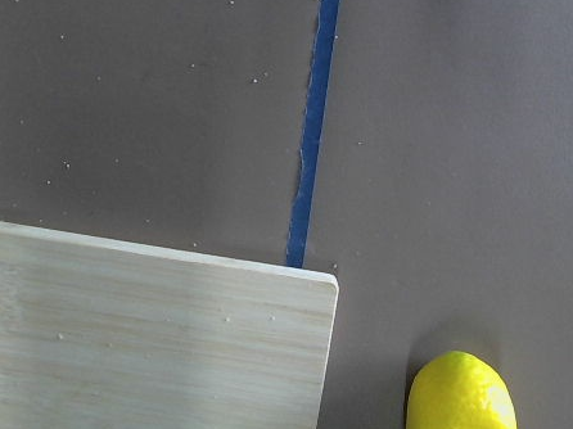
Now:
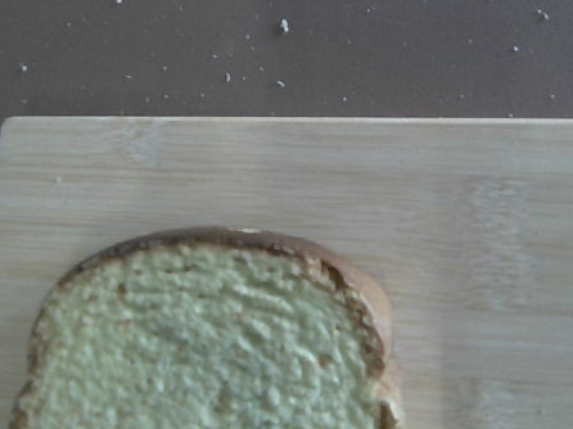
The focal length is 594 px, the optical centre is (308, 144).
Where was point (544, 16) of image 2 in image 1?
[66, 165]
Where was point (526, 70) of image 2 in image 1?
[51, 196]
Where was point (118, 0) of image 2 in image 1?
out of view
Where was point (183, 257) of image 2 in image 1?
out of view
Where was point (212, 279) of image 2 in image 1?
out of view
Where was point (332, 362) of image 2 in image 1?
out of view
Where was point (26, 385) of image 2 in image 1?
out of view
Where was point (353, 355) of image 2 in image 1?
out of view
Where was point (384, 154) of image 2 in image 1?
out of view
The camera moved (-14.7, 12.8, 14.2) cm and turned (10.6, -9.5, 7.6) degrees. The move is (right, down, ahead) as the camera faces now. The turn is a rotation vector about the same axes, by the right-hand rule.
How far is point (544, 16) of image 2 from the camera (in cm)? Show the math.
Match in image 1: (66, 165)
Lens distortion: small
Corrected for the turn = (66, 165) rotated by (-10.6, 9.5, -7.6) degrees = (181, 298)
Disparity in x = 181 - 544 = -363 px
Pixels from centre = 181 - 308 = -127 px
Depth = (focal length * move right - pixels from centre * move ahead) / disparity = (594 * (-14.7) - (-127) * 14.2) / (-363) = (-8731.8 - (-1803.4)) / (-363) = -6928.4 / (-363) = 19.1 cm
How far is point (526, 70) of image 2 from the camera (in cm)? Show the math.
Match in image 1: (51, 196)
Lens distortion: small
Corrected for the turn = (51, 196) rotated by (-10.6, 9.5, -7.6) degrees = (170, 331)
Disparity in x = 170 - 526 = -356 px
Pixels from centre = 170 - 308 = -138 px
Depth = (focal length * move right - pixels from centre * move ahead) / disparity = (594 * (-14.7) - (-138) * 14.2) / (-356) = (-8731.8 - (-1959.6)) / (-356) = -6772.2 / (-356) = 19.0 cm
